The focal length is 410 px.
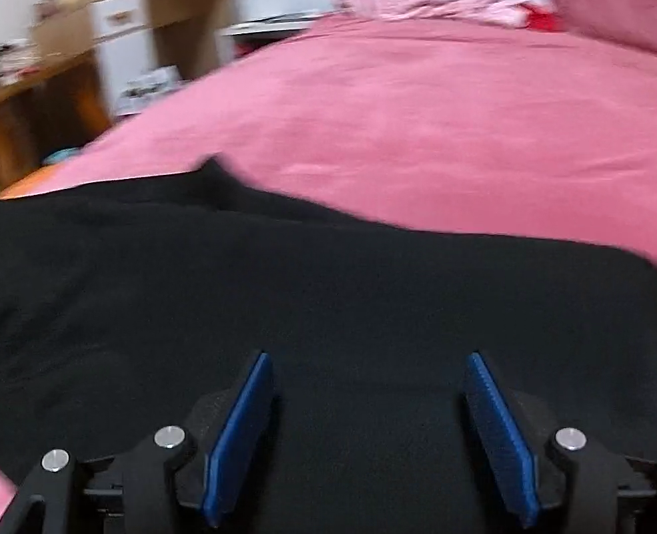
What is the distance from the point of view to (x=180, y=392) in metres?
0.144

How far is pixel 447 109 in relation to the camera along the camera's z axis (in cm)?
41.9

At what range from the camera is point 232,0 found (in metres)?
1.709

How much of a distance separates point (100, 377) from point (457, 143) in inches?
13.06

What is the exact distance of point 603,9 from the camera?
3.434ft

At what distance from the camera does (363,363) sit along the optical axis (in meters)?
0.139

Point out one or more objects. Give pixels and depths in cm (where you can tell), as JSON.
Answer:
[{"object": "black pants", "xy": [298, 292]}, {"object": "wooden desk", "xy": [27, 111], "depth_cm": 112.7}, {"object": "pillow", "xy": [622, 0], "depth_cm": 99.1}]

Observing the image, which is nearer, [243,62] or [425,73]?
[425,73]

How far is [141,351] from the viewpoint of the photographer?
0.535ft

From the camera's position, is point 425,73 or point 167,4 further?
point 167,4

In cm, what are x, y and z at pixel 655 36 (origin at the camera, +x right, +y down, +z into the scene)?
(121.3, -87.5, 99.1)

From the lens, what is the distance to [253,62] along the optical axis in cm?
72.2

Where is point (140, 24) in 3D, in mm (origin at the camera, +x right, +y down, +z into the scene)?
(-760, -930, 1282)

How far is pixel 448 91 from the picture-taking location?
0.477 m

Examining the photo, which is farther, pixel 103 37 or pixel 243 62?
pixel 103 37

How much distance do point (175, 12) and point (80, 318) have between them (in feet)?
6.480

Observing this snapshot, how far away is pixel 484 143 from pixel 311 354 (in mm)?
287

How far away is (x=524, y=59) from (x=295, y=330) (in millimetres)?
753
